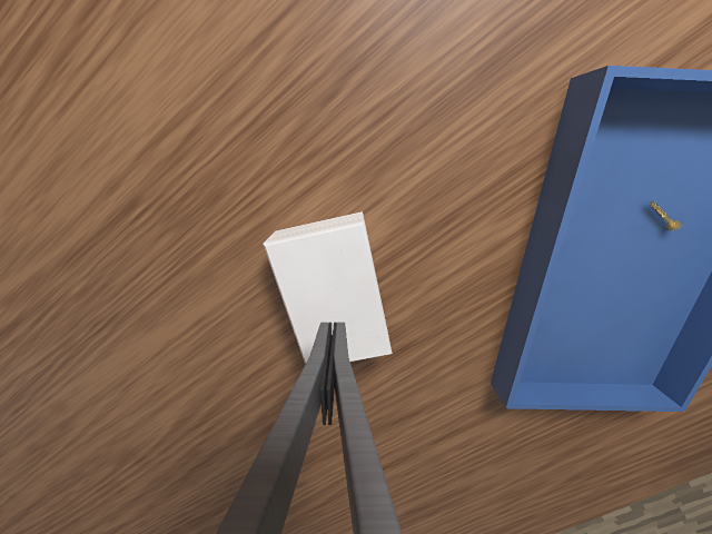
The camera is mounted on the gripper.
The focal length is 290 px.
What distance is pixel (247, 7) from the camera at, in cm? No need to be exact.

15 cm

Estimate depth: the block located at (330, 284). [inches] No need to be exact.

7 in

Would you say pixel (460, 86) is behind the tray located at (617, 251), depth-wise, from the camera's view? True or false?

False

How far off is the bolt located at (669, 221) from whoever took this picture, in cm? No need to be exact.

18 cm

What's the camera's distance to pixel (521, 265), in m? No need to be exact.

0.20 m

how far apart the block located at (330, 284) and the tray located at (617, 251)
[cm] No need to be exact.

19 cm

